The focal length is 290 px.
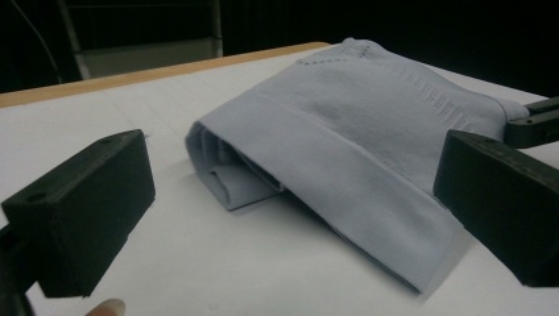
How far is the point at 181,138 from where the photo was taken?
279mm

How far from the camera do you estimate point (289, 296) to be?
0.519 feet

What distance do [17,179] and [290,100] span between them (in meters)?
0.216

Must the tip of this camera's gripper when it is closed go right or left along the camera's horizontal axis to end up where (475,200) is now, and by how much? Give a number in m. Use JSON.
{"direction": "right", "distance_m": 0.049}

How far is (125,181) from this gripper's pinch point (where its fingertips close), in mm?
57

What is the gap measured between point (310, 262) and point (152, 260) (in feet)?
0.314

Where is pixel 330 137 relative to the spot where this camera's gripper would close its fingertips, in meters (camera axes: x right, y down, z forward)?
(0.031, -0.010, 0.097)

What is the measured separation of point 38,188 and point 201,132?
16.6 cm

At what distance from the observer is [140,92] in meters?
0.355

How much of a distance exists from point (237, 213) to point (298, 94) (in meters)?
0.104

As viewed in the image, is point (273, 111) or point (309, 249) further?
point (273, 111)

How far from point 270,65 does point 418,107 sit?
32.1 cm

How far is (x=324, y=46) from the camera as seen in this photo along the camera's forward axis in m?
0.635

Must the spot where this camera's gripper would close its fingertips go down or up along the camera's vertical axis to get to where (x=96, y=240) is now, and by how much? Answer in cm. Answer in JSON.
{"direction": "down", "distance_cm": 2.3}

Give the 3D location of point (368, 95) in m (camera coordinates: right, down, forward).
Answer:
(0.067, -0.048, 0.216)

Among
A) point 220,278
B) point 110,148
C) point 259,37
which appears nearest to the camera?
point 110,148

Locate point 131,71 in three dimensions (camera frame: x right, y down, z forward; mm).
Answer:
(-779, -455, 1492)

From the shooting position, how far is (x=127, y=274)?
0.161 meters

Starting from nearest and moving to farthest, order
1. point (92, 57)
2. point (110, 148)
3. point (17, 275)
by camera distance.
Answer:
1. point (17, 275)
2. point (110, 148)
3. point (92, 57)

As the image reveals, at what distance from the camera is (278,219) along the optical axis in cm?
20.5

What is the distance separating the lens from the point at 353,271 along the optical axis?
0.572ft

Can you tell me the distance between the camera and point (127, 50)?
4.746 feet

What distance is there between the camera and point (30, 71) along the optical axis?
1236 millimetres

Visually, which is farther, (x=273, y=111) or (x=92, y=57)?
(x=92, y=57)

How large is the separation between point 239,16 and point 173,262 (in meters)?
1.943

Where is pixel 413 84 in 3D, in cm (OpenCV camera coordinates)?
(10.3, -5.7, 21.9)

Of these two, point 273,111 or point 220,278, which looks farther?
point 273,111
